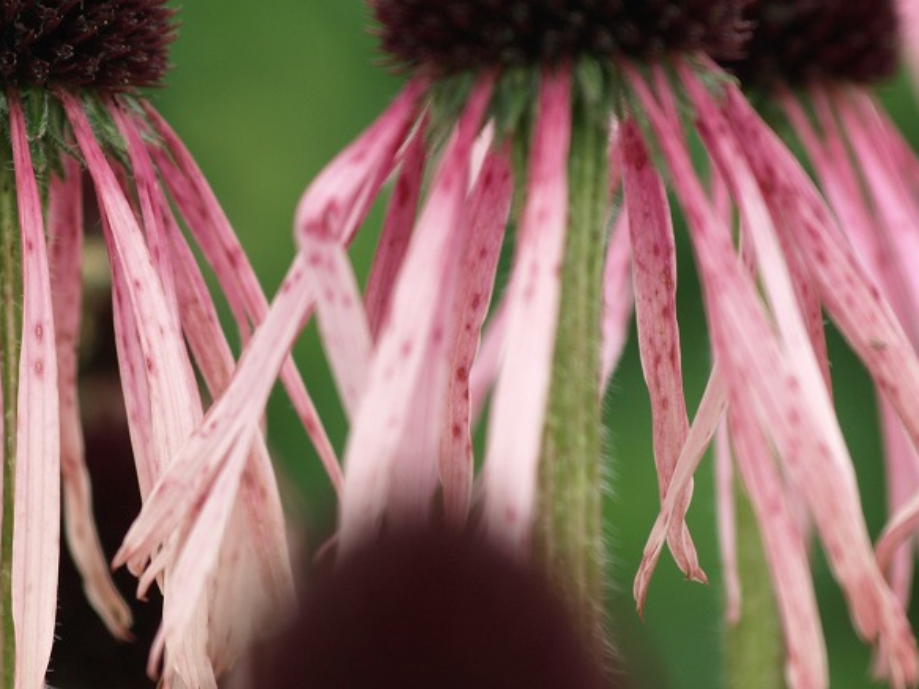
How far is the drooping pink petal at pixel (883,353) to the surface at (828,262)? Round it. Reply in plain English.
Estimated: 1 centimetre.
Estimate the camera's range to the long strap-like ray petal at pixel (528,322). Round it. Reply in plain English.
Around 26 centimetres.
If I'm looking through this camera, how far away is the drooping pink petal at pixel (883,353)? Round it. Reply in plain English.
Approximately 27 centimetres.
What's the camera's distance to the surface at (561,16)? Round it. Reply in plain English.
Maybe 28 centimetres.
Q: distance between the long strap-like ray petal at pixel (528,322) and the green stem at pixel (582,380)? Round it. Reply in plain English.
Approximately 1 centimetre.
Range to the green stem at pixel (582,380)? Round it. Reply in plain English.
That's 27 centimetres.
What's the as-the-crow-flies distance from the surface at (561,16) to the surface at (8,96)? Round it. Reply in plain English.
They're about 5 centimetres apart.
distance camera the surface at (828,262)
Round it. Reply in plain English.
It's about 28 centimetres away.
